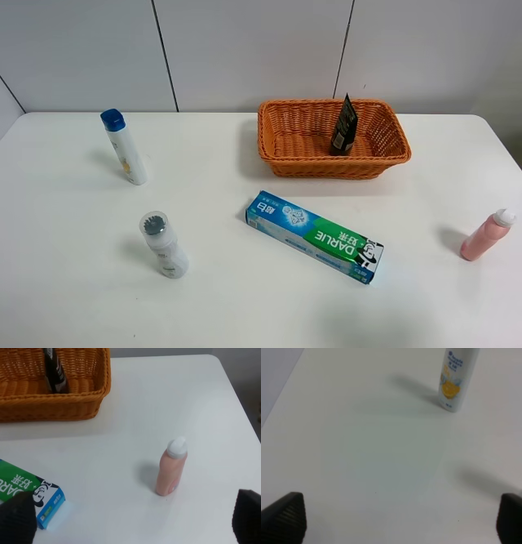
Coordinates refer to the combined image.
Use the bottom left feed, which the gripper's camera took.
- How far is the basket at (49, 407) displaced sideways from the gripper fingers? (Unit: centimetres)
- 14.5 centimetres to the left to line up with the basket at (49, 407).
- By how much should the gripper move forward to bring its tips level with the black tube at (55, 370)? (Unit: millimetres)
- That'd be 403 millimetres.
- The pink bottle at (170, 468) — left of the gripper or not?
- no
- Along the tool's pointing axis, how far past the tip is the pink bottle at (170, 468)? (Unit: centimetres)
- Roughly 21.7 centimetres ahead of the tips.
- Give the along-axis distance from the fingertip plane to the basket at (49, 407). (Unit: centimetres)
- Looks like 36.5 centimetres.
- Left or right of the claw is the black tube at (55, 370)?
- The black tube at (55, 370)? left.
